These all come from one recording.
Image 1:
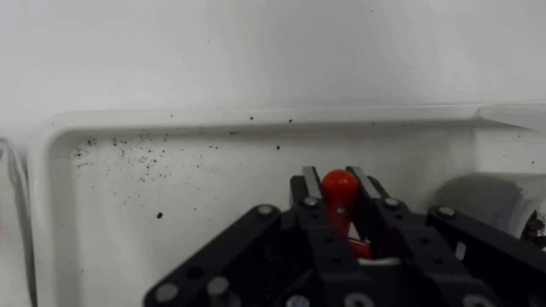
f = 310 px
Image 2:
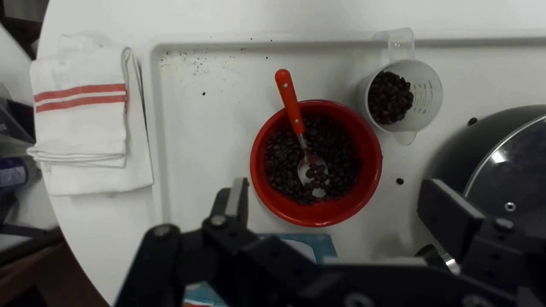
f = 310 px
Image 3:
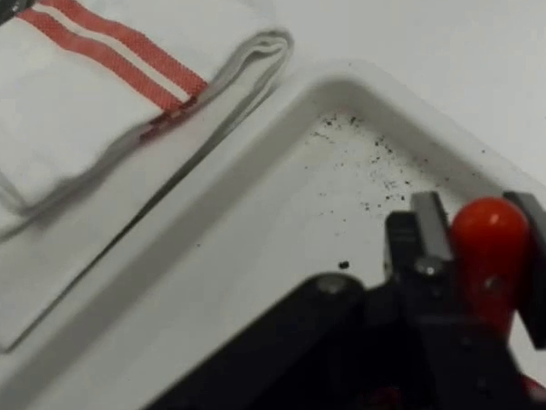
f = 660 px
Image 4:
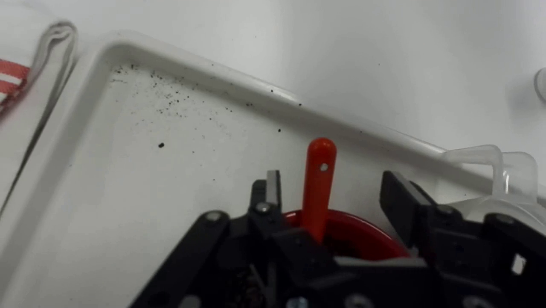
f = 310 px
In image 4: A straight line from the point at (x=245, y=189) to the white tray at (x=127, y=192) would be 3.6 in long.
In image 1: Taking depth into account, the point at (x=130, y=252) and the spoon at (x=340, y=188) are 6.6 in apart.
